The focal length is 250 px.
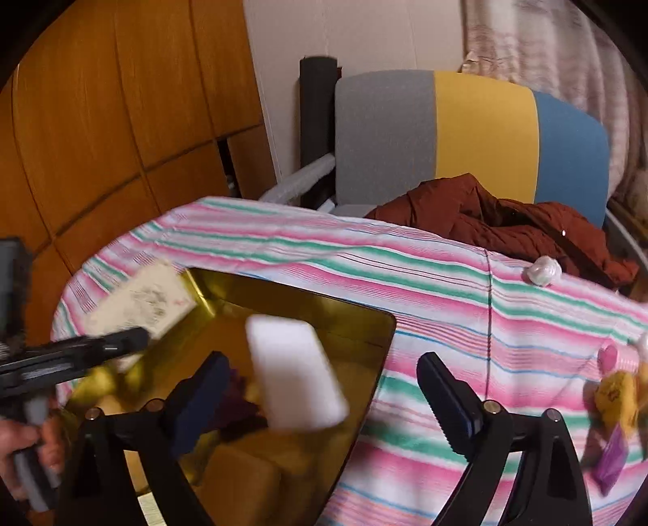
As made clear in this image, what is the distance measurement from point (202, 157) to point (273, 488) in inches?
43.02

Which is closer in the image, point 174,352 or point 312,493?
point 312,493

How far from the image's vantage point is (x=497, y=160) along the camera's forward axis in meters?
0.592

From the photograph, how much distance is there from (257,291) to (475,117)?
0.839 metres

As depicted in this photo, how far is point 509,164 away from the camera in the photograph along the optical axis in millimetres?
575

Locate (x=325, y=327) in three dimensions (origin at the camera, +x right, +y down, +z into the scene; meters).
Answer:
(0.003, 0.043, 0.241)

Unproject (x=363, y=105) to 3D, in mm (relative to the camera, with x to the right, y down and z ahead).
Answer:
(151, -639, 722)

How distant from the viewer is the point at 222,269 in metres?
0.371

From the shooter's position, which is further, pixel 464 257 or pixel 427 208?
pixel 427 208

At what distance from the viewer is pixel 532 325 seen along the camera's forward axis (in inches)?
8.01

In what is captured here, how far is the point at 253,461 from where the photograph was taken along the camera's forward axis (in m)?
0.106

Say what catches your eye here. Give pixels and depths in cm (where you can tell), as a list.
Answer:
- beige carton [141, 299]: 16.0 cm
- chair [478, 129]: 57.3 cm
- white block [292, 372]
- small white ball [543, 271]
- rust-red garment [506, 218]: 40.0 cm
- wooden cabinet [101, 121]

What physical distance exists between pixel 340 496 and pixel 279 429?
75 mm

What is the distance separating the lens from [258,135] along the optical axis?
1125 mm

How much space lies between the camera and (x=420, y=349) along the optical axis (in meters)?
0.211

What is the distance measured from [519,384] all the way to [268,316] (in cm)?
27.2

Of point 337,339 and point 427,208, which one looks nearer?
point 337,339

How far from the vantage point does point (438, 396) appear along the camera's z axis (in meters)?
0.087
